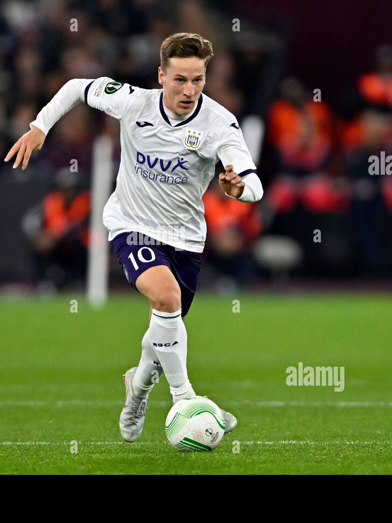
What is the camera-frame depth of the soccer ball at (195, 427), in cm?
621.5
